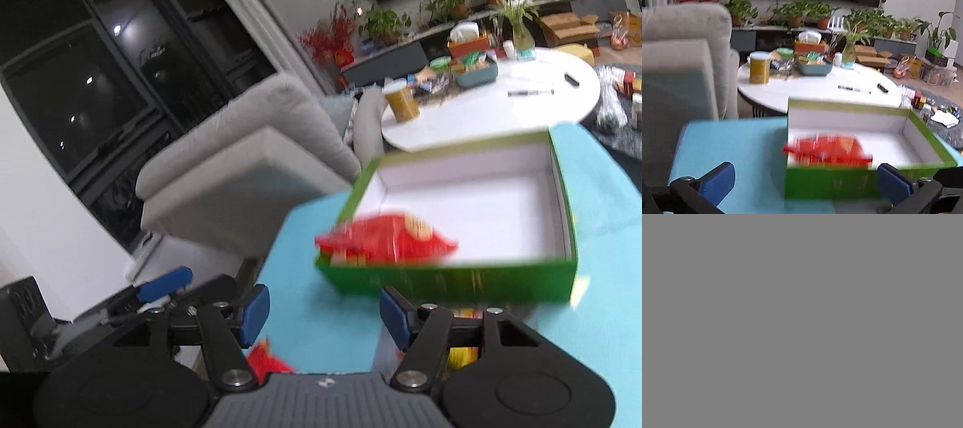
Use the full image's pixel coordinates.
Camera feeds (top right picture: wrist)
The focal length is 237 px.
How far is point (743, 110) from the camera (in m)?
0.925
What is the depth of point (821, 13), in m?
2.381
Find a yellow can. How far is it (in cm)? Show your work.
Position in the image: (759, 66)
Opposite edges: (758, 84), (760, 51)
Size in the image = √((760 − 758)² + (84 − 51)²) = 33 px
True size ≈ 13.4 cm
Depth = focal length × true size ÷ size in the image = 237 × 13.4 ÷ 33 = 96.2 cm
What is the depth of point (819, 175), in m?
0.302
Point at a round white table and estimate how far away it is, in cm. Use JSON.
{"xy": [820, 88], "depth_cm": 96.6}
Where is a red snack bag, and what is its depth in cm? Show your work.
Position in the image: (828, 150)
Opposite edges: (783, 147), (863, 152)
Size in the image = √((863 − 783)² + (152 − 147)²) = 80 px
True size ≈ 11.1 cm
Depth = focal length × true size ÷ size in the image = 237 × 11.1 ÷ 80 = 32.9 cm
